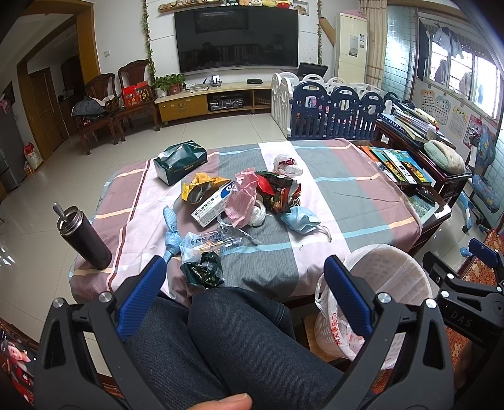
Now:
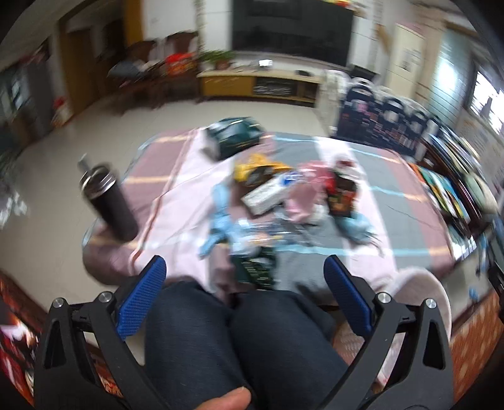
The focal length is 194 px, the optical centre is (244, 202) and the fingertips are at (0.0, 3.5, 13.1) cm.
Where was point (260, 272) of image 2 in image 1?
[205, 274]
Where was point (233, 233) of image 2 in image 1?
[184, 246]
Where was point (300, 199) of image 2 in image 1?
[236, 205]
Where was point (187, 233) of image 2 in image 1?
[147, 252]
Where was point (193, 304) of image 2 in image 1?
[162, 310]
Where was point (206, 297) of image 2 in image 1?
[171, 303]
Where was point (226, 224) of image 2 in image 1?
[177, 239]
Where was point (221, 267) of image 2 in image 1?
[177, 276]
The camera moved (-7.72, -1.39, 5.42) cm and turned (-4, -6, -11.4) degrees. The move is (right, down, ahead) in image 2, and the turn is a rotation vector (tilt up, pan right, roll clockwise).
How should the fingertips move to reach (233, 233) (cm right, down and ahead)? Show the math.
Match in image 1: (184, 246)
Lens distortion: too large to triangulate
Depth ≈ 33.4 cm
Right of the camera = (x − centre x) × depth ÷ focal length = (233 − 244) × 33.4 ÷ 194 = -1.9 cm
Down from the camera = (y − centre y) × depth ÷ focal length = (233 − 202) × 33.4 ÷ 194 = 5.3 cm
Offset = (right, down, depth) − fingertips = (-1.9, 5.3, 33.4) − (0.0, 3.5, 13.1) = (-1.9, 1.8, 20.3) cm
Is that point where the fingertips would close? no
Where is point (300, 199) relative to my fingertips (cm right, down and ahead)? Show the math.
Match in image 1: (236, 205)
Lens distortion: small
With the camera's turn undone = (236, 205) rotated by (4, 6, 11.4) degrees = (257, 192)
Shift in x = 257 − 300 = -43 px
Pixels from centre = 257 − 244 = 13 px
Depth = (focal length × move right − pixels from centre × move ahead) ÷ shift = (194 × (-7.72) − 13 × 5.42) ÷ (-43) = (-1497.68 − 70.46) ÷ (-43) = -1568.14 ÷ (-43) = 36.5 cm
Right of the camera ≈ 11.0 cm
Down from the camera ≈ -0.7 cm
Offset = (right, down, depth) − fingertips = (11.0, -0.7, 36.5) − (0.0, 3.5, 13.1) = (11.0, -4.2, 23.4) cm
Is that point where the fingertips would close? no
